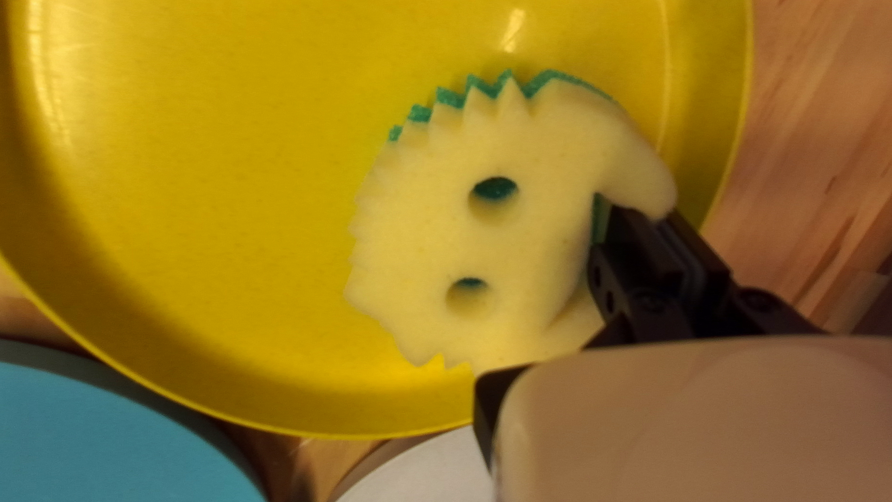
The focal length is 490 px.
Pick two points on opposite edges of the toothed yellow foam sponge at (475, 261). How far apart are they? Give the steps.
Actual size ~ 10.1 cm
Edge pixels: (414, 363), (584, 82)
Size in pixels = sqrt((584 - 414)**2 + (363 - 82)**2) = 328 px
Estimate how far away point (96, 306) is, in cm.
17.3
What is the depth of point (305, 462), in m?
0.249
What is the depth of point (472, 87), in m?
0.136
